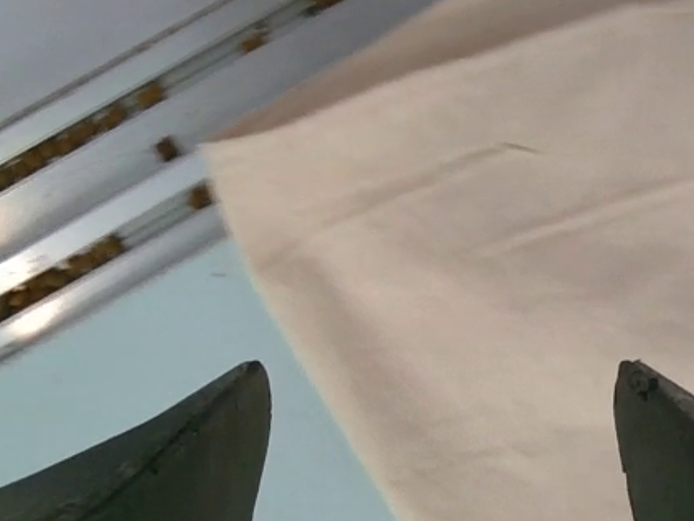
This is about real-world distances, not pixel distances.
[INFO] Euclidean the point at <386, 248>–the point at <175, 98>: 95mm
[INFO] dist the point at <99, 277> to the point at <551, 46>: 165mm
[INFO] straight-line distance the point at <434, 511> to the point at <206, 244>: 125mm
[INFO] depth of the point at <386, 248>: 232mm
